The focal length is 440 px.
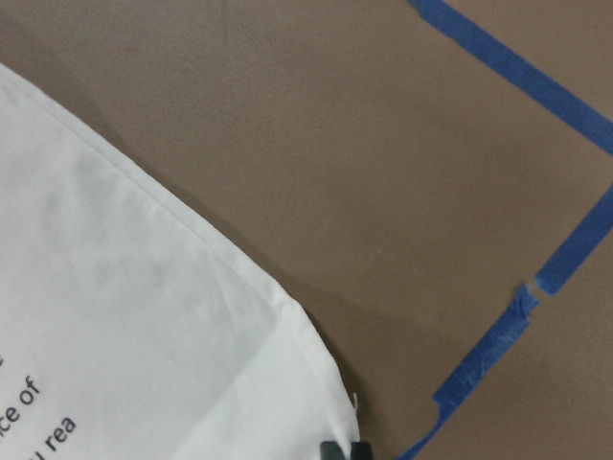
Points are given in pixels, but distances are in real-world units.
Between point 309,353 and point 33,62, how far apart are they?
7.03 inches

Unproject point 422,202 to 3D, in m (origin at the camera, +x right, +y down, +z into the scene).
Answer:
(0.045, -0.010, 0.175)

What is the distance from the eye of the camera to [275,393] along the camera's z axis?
0.583 feet

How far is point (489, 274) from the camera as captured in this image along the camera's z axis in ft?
0.56

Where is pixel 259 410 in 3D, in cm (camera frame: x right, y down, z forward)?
(-2.0, 7.4, 17.9)

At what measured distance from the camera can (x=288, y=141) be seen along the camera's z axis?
0.600 ft

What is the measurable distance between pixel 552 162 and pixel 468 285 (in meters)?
0.06

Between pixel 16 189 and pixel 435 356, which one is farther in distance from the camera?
pixel 16 189

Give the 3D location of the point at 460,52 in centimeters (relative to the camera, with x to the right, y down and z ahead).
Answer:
(6.0, -6.9, 17.4)

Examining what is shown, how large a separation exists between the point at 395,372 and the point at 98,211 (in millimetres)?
142

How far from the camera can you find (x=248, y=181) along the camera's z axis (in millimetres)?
185

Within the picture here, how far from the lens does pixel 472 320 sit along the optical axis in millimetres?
172

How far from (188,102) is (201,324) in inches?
3.72

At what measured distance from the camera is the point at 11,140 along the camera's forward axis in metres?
0.20

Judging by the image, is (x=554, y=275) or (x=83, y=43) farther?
(x=83, y=43)

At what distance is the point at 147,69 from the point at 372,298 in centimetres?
13.7

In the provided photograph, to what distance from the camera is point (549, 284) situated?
16.8 cm

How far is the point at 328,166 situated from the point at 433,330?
77 millimetres

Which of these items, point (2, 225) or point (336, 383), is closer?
point (336, 383)

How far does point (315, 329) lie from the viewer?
18.0 centimetres

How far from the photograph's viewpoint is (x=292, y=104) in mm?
183
